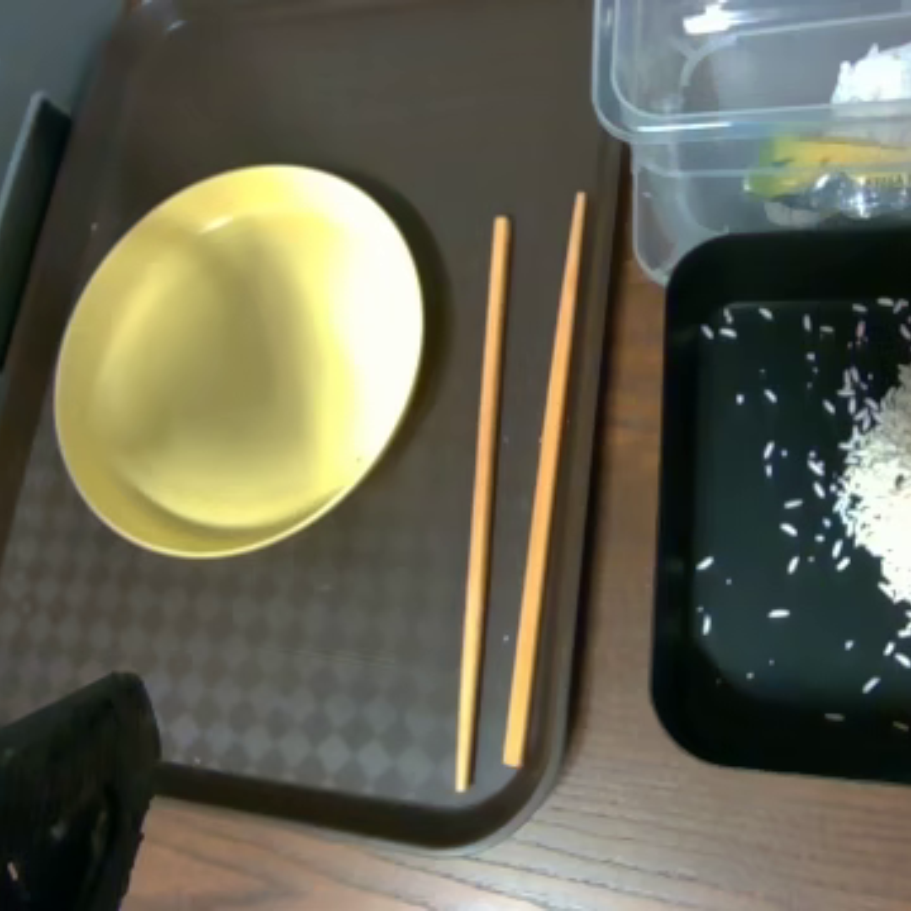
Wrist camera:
How far do the fingertips need to slide left or right to match up with the shallow black rectangular tray at (755, 679) in cm? -> right by 7.4 cm
Left or right: where is the dark brown plastic serving tray at (289, 644) relative to the jaws? -> left
Within 5 cm, is the end effector aimed at the thin wooden chopstick at (532, 611)? Reply YES or NO. -> NO
Range to the thin wooden chopstick at (532, 611) in cm? -> 31.8 cm
Looking at this photo, what's the depth of the shallow black rectangular tray at (755, 679) in cm? -> 29.7 cm
